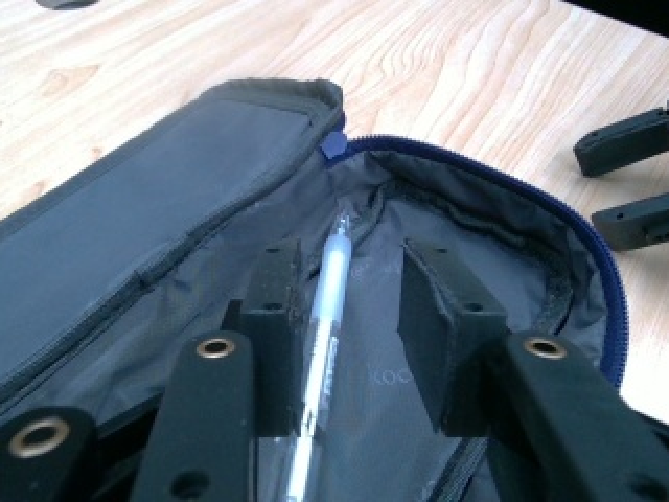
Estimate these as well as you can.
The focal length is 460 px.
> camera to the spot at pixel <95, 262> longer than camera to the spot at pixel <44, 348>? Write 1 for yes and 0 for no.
1
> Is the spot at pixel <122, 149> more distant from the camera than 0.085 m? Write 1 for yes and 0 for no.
1
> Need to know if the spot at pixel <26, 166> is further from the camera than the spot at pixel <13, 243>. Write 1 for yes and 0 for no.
1
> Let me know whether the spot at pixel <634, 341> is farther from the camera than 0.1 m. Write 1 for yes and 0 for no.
1
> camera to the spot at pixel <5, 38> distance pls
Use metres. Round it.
About 0.28 m
